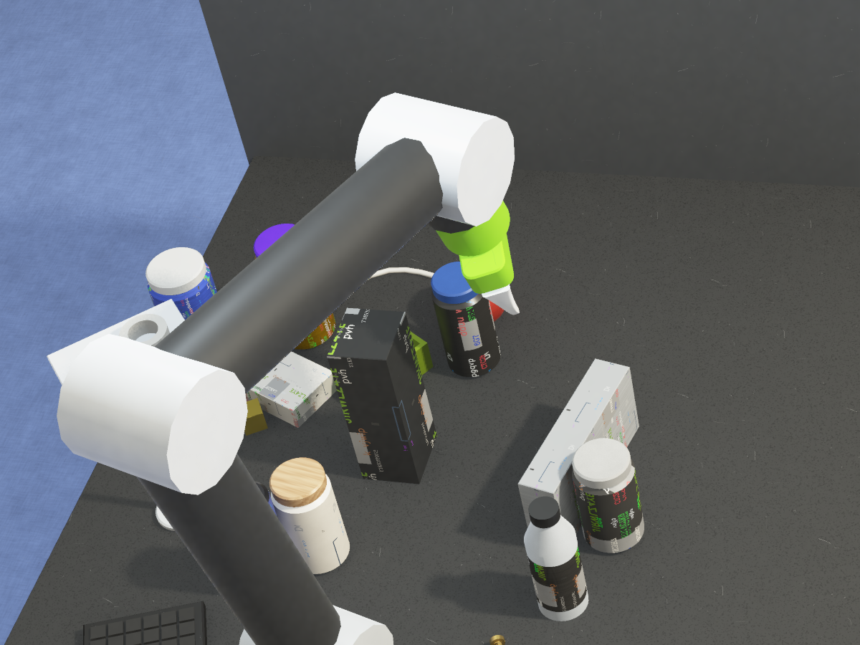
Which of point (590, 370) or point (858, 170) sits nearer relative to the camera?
point (590, 370)

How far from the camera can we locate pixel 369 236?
1.895 metres

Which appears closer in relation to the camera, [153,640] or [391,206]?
[391,206]

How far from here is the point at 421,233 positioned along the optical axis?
2638 mm

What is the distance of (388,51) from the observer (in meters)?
2.616

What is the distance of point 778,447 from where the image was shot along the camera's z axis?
2.287 metres

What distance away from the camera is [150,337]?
2214 mm

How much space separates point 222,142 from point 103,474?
1511mm

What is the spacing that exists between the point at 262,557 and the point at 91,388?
0.825ft

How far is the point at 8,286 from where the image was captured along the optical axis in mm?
3681

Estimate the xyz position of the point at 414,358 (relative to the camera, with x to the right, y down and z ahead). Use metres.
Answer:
(-0.016, 0.039, 2.295)

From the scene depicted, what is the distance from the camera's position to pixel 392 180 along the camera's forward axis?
76.36 inches

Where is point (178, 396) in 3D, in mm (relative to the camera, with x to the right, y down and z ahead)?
(-196, 58, 1675)

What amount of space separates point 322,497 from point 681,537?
37.3 centimetres

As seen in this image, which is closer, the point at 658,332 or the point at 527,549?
the point at 527,549

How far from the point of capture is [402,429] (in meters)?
2.281

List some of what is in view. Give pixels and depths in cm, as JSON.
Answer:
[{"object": "jar", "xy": [607, 495], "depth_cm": 215.4}]

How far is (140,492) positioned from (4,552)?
2.949 feet
